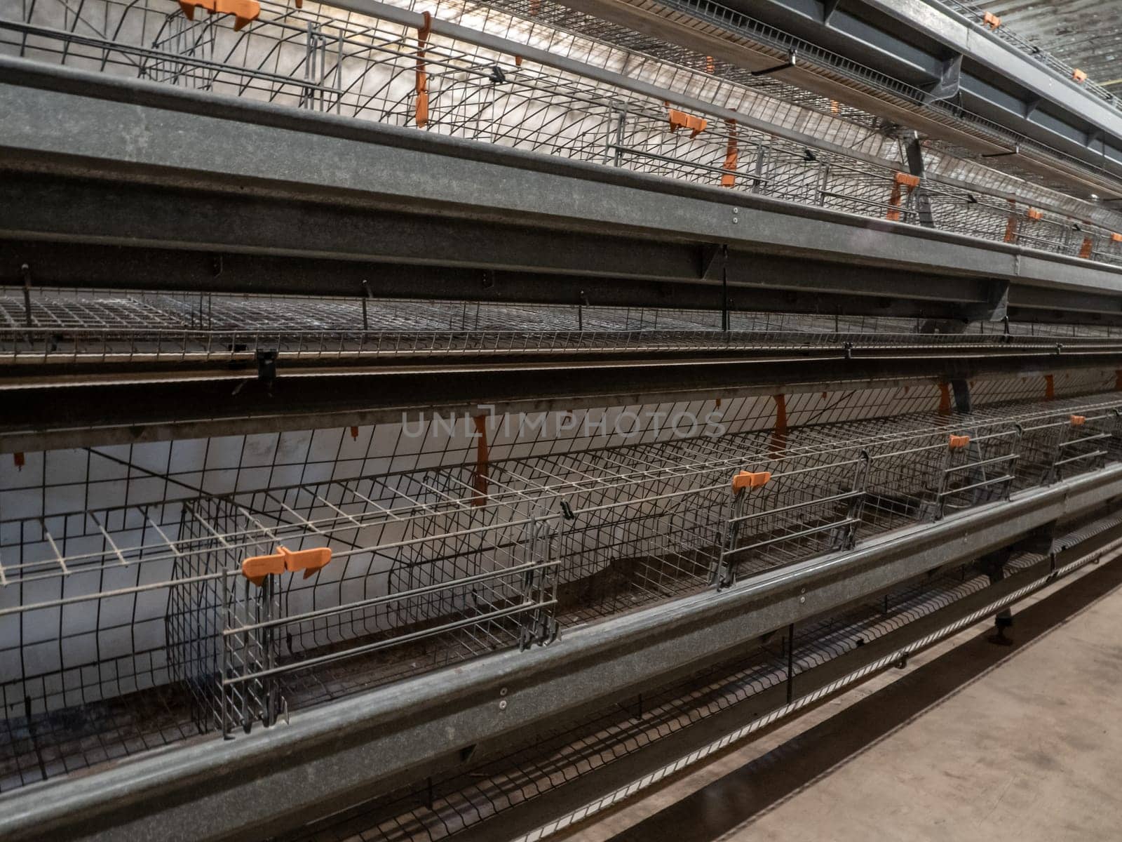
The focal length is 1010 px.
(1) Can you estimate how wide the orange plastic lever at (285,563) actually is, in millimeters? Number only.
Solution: 35
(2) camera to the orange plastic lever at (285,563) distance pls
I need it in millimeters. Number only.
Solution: 1458
